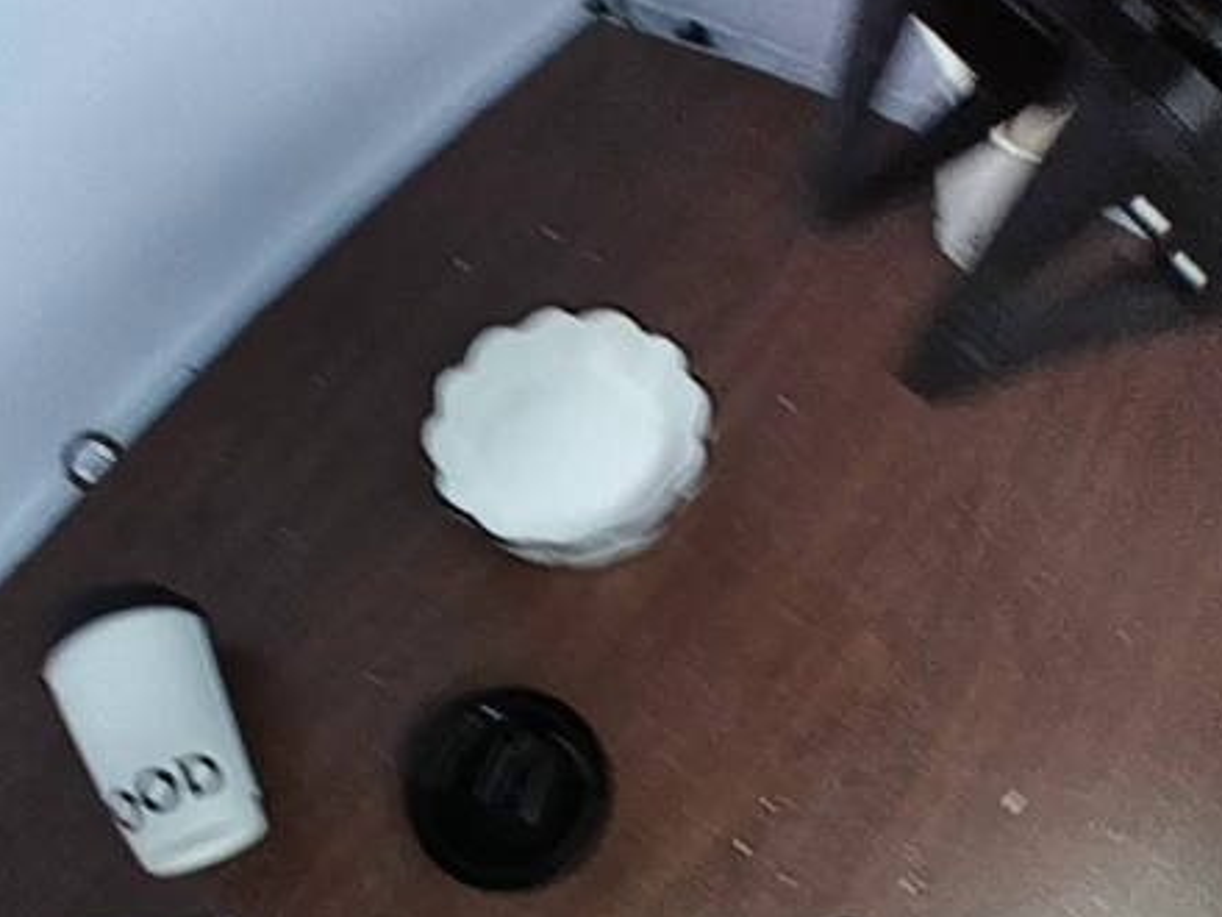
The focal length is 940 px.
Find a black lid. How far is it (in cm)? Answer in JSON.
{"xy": [506, 768], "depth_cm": 40.5}
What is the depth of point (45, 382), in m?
0.53
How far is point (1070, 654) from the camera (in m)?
0.38
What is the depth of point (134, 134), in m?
0.49
